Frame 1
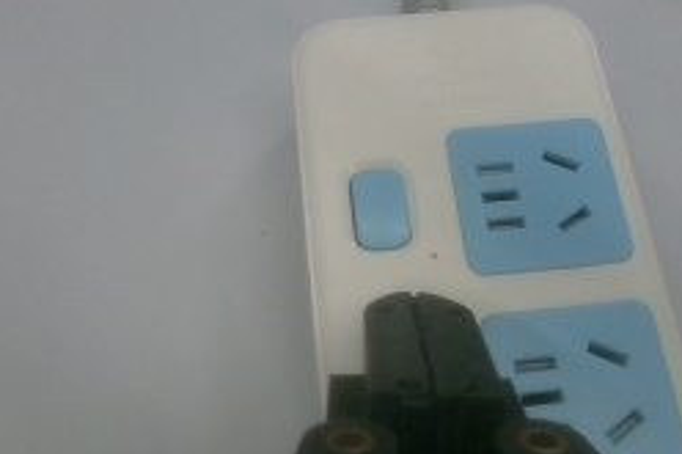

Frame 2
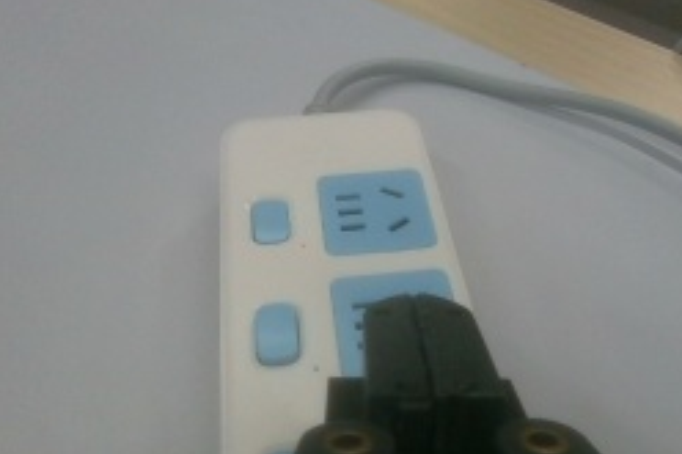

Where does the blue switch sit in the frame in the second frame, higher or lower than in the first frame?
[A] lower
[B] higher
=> A
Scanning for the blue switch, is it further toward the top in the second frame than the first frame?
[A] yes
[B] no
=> B
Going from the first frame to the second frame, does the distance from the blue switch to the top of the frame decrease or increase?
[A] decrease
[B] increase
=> B
